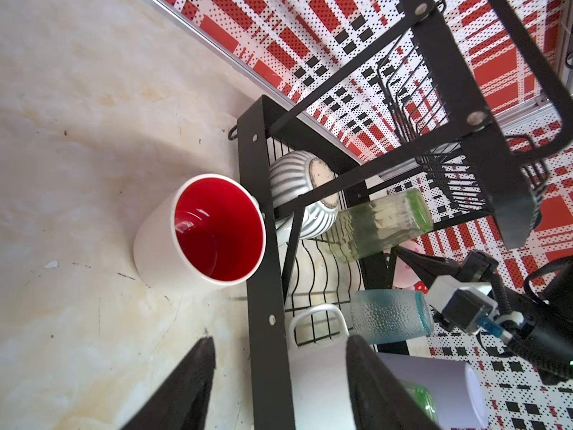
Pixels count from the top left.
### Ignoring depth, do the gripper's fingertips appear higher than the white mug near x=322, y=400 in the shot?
Yes

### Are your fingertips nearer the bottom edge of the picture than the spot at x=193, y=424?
No

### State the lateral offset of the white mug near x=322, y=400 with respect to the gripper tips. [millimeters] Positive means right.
+36

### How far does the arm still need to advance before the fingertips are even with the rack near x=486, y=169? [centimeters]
7.4

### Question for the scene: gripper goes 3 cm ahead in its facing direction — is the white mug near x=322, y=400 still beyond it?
Yes

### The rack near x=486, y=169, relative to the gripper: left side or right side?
right

